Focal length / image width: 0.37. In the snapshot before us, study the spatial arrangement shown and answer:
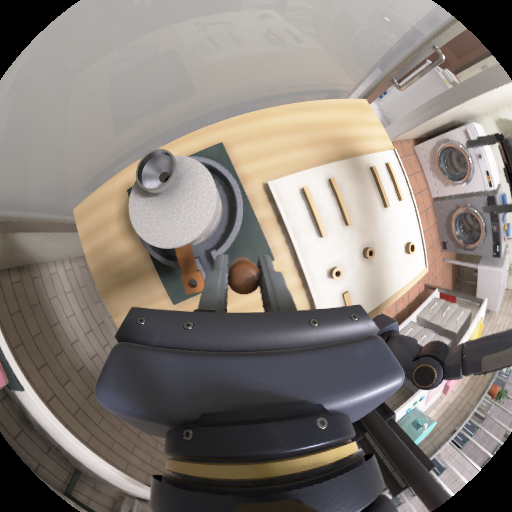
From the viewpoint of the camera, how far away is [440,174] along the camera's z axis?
1.082 metres

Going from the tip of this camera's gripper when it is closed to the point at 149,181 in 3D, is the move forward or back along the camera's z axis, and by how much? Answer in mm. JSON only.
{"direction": "forward", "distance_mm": 37}

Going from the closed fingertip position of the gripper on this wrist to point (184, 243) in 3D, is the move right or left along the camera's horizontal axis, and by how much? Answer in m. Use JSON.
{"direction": "left", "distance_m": 0.081}

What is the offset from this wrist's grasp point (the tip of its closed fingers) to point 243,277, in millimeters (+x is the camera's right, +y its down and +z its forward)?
(2, 8, -28)

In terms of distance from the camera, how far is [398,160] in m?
0.380

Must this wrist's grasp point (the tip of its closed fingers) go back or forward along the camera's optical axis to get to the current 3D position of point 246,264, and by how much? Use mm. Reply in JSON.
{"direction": "back", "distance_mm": 27}

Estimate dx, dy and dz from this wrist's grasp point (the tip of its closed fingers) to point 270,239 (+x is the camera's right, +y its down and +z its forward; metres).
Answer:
(0.040, -0.040, 0.208)

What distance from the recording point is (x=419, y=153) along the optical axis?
4.063 feet

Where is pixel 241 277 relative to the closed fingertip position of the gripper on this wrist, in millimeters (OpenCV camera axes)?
(1, 8, -29)

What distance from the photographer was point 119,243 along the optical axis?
1.099 ft

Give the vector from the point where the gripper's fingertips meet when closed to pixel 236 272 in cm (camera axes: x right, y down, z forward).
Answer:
(-0.3, 0.4, -2.9)

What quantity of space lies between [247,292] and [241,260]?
25mm

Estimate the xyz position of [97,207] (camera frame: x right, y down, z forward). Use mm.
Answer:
(-372, -114, 319)

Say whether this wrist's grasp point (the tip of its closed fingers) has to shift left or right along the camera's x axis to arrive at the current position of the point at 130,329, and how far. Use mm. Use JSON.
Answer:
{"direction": "left", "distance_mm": 38}

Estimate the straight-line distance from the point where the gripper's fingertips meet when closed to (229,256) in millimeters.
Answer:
198

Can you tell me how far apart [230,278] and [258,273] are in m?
0.021

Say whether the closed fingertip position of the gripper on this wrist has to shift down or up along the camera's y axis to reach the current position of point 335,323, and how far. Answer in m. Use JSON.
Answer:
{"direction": "down", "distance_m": 0.021}

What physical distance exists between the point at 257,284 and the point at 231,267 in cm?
2.3

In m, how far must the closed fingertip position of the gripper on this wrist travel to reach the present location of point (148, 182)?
0.166

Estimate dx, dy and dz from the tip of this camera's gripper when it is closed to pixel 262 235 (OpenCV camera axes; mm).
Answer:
(24, -47, 197)
